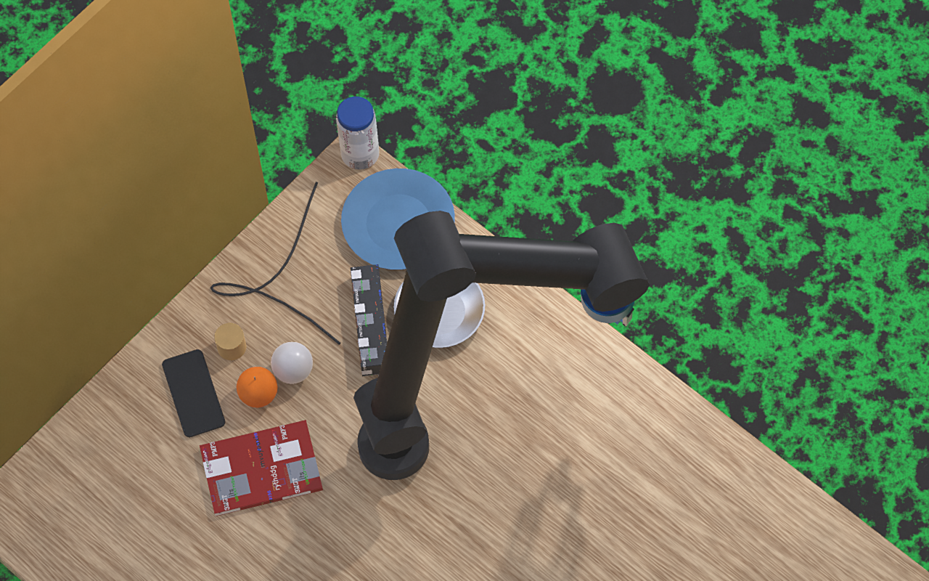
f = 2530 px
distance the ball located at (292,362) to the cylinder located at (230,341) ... 0.1m
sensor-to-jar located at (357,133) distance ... 4.2m
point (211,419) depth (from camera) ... 4.1m
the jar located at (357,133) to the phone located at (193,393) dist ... 0.5m
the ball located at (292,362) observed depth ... 4.1m
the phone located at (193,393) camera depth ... 4.1m
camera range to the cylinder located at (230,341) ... 4.1m
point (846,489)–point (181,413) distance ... 1.4m
